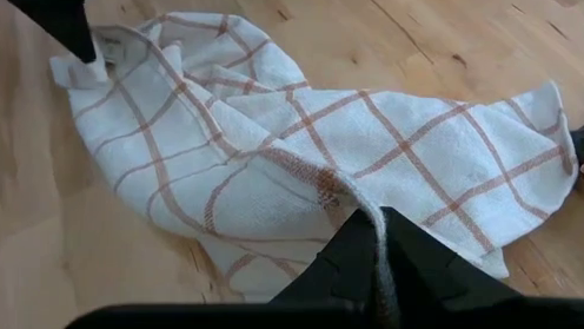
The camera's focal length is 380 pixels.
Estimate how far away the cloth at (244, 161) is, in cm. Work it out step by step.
Actual span ≈ 37.9 cm
Opposite edges: (76, 126), (540, 223)
Span in the image = √((540 − 76)² + (223 − 126)²) = 474 px
Distance from the camera = focal length × actual span / span in the image = 380 × 37.9 / 474 = 30.4 cm
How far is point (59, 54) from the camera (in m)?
0.400
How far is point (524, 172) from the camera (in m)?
0.290
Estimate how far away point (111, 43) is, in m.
0.353
